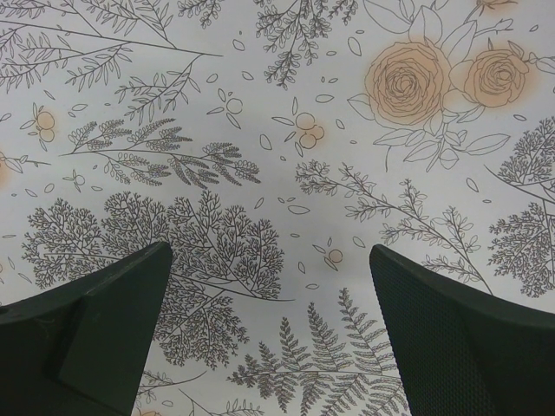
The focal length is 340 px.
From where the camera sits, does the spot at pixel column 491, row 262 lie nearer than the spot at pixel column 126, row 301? no
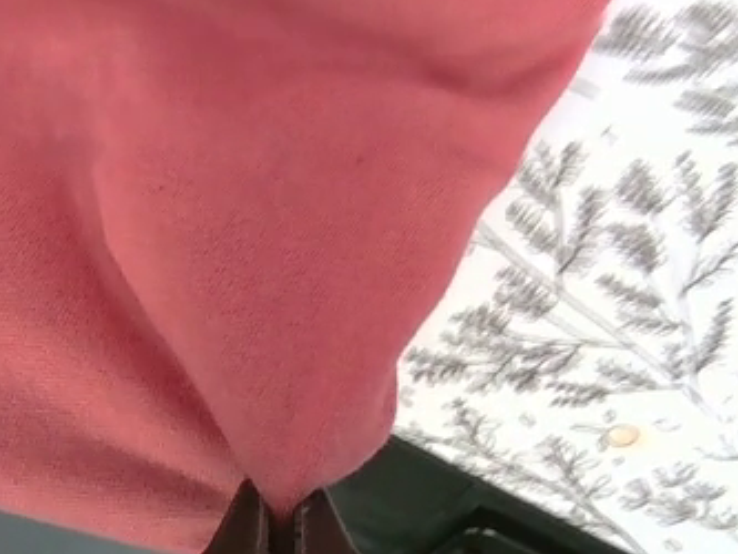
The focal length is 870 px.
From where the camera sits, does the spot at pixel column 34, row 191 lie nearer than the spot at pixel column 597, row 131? yes
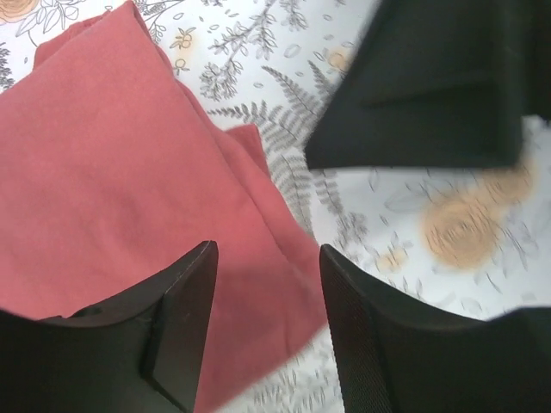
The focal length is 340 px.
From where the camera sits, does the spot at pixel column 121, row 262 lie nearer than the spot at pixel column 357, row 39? yes
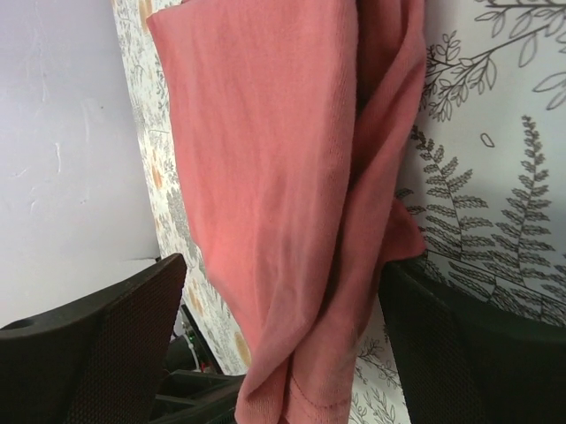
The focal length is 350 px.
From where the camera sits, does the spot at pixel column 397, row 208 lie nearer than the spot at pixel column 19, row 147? yes
